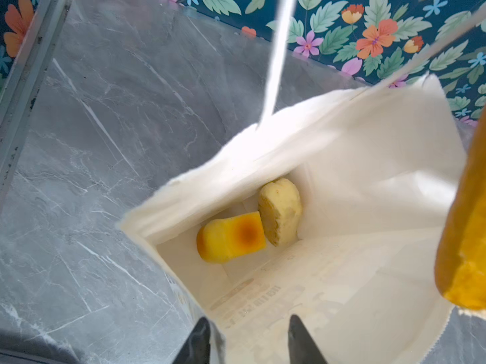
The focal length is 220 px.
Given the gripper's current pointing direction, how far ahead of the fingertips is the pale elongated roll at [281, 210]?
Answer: Approx. 7 inches
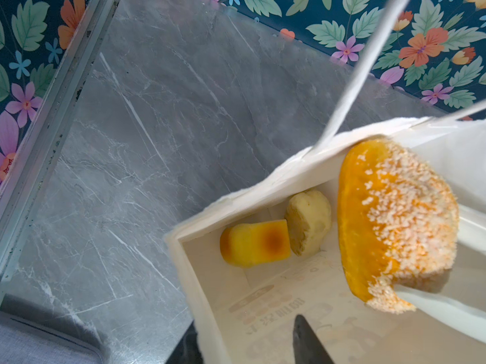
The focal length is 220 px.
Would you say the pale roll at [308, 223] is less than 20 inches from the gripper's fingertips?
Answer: Yes
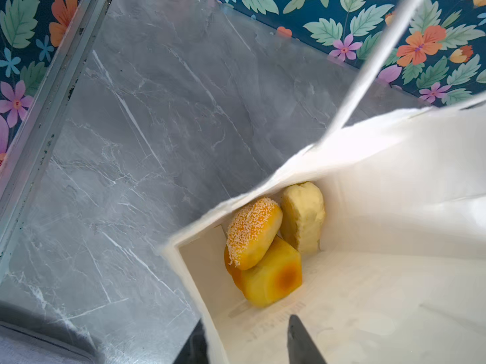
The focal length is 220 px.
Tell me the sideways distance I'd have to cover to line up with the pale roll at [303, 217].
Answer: Right by 3 inches
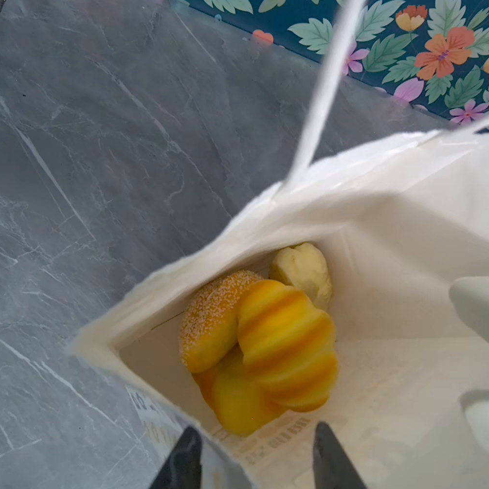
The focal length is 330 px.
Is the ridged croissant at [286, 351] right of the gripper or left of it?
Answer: Right
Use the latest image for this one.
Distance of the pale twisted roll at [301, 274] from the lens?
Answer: Approx. 11 inches
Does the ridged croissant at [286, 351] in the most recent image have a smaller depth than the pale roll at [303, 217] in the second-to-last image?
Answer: Yes
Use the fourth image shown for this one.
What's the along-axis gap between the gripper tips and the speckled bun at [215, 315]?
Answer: Approx. 6 inches
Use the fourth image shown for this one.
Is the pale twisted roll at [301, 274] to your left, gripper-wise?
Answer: No
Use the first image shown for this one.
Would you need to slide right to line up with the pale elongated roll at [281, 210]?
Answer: Yes
